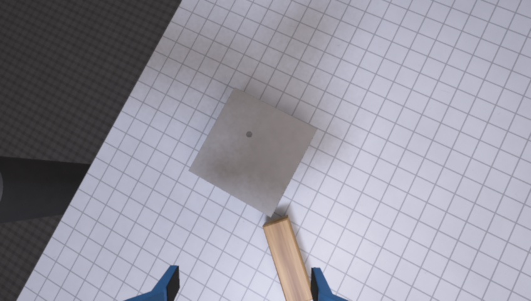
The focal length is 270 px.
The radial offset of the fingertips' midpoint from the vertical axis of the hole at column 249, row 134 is 9.5 centimetres.
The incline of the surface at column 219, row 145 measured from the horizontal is 0 degrees.
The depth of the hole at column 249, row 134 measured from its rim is 0.5 centimetres.
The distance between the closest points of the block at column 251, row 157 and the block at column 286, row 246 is 1.0 centimetres.
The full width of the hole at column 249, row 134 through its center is 0.6 centimetres.
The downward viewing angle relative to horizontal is 81 degrees.
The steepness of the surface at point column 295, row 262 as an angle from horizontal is 0 degrees.
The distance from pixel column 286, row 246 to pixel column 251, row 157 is 10.0 centimetres.
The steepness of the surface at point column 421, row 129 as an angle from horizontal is 0 degrees.
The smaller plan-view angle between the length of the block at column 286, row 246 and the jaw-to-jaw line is 71 degrees.
